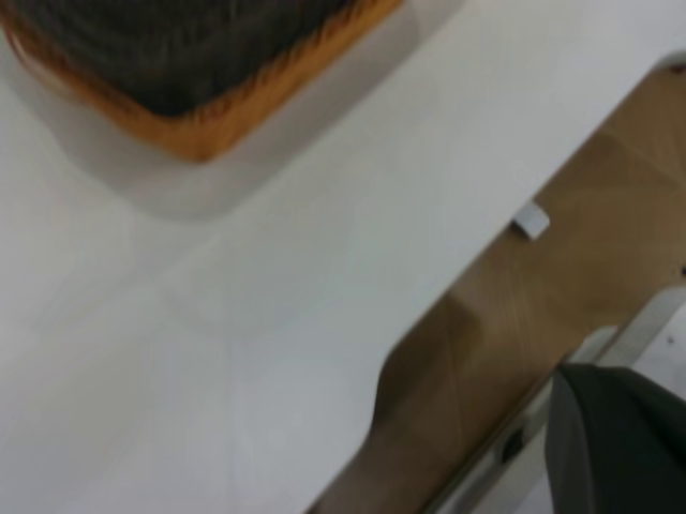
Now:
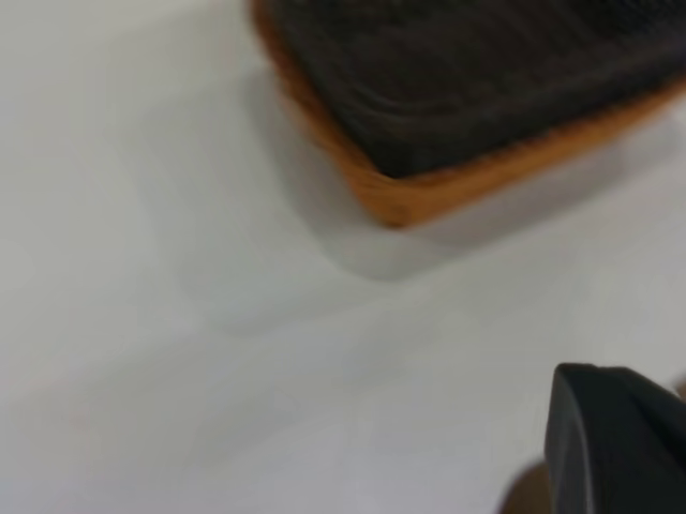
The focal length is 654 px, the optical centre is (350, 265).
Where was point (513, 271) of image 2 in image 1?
[339, 172]
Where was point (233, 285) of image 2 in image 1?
[40, 276]
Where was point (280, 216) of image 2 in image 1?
[70, 182]
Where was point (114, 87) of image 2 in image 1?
out of view
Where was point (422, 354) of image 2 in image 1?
[270, 286]
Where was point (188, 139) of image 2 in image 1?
out of view
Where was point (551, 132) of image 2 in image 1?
[332, 19]
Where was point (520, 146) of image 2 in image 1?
[304, 43]
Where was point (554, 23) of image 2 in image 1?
out of view
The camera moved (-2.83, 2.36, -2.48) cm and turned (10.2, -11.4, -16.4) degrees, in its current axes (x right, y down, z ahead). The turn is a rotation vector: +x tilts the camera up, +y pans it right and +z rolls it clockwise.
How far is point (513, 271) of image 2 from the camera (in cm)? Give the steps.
Match in image 1: (339, 172)
Lens distortion: small
Corrected for the turn = (339, 172) rotated by (-10.2, 11.4, 16.4) degrees = (479, 307)
Shift in y = 307 − 271 = 36 px
Pixels from centre = 307 − 265 = 42 px
Depth = (focal length × move down − pixels from centre × move ahead) ÷ shift = (654 × 2.36 − 42 × (-2.48)) ÷ 36 = (1543.44 − (-104.16)) ÷ 36 = 1647.6 ÷ 36 = 45.8 cm
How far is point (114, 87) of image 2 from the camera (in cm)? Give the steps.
Match in image 1: out of view, so can't triangulate
Depth ≈ 50.9 cm
